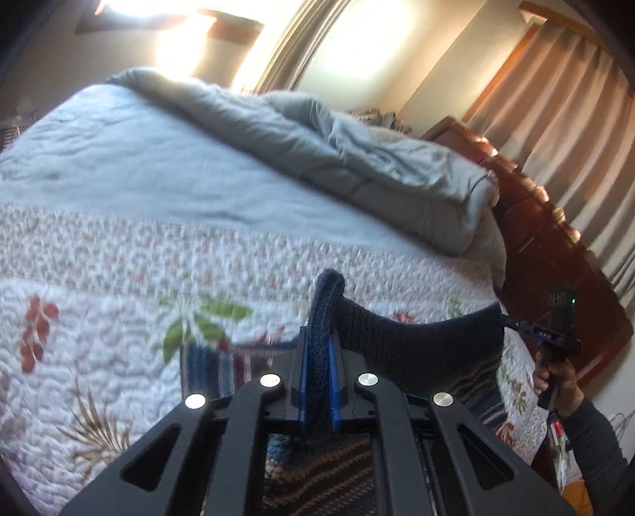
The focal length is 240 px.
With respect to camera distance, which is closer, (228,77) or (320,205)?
(320,205)

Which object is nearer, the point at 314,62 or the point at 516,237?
the point at 516,237

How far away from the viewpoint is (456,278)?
72.1cm

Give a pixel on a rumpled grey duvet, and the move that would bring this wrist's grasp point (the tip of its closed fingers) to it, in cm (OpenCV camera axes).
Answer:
(357,158), offset (12.0, -37.3, 54.7)

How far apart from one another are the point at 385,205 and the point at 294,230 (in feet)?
1.196

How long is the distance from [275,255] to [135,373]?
0.302 m

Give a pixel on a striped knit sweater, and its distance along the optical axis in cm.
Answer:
(214, 359), 22.3 cm

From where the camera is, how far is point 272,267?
406 millimetres

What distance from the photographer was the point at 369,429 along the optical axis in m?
0.065

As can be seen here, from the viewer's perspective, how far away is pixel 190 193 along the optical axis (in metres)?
0.440

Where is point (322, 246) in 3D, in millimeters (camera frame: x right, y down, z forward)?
(10, -50, 513)

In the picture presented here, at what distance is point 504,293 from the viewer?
93.1cm

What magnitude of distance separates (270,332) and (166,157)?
1.656 feet

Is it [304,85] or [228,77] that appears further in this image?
[304,85]

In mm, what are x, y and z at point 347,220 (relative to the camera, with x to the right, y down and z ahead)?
(79, -134, 650)

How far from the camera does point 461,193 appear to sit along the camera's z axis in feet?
2.530

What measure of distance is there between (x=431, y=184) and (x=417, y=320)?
0.476 meters

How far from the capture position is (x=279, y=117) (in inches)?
31.05

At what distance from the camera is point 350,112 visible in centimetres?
159.2

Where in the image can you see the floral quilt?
(99,317)
